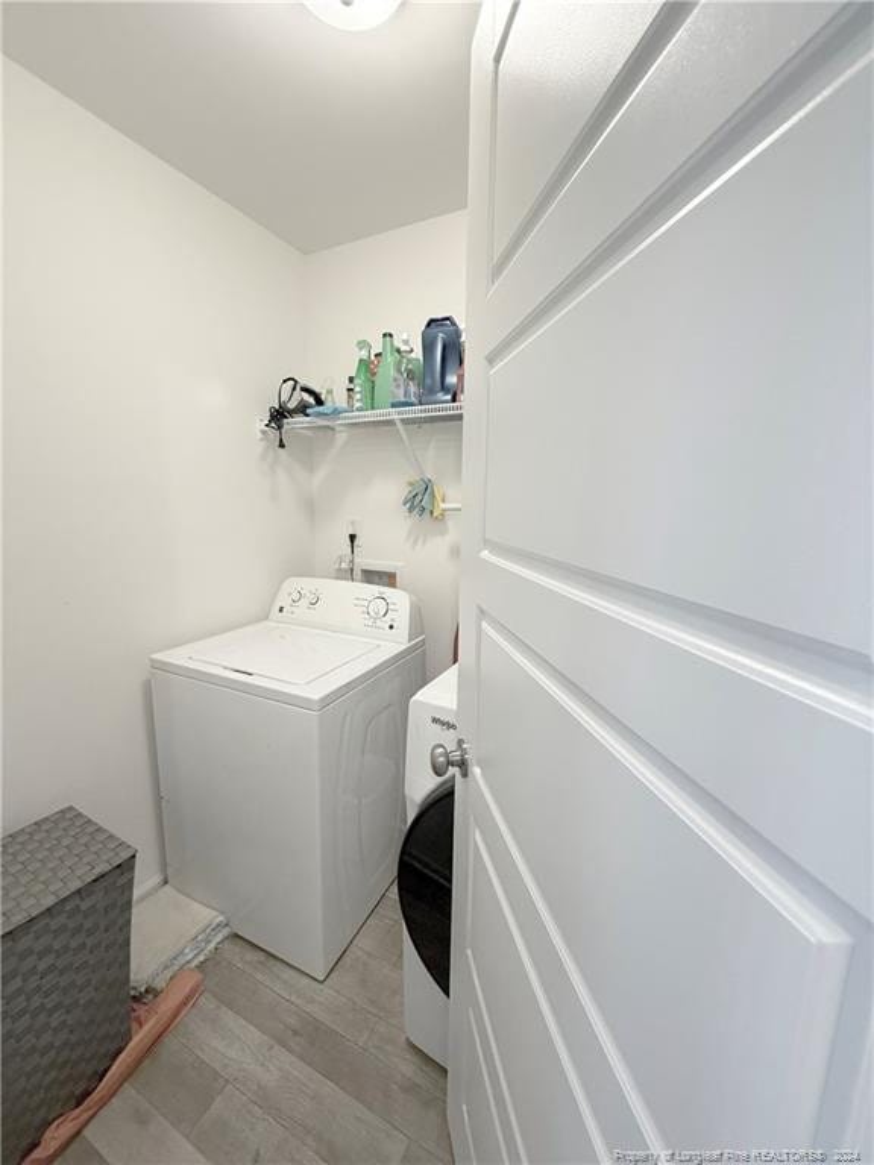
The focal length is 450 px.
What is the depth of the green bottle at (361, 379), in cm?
197.7
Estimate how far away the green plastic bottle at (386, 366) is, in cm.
188.7
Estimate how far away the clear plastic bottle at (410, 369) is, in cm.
190.7
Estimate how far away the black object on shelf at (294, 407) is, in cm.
214.5
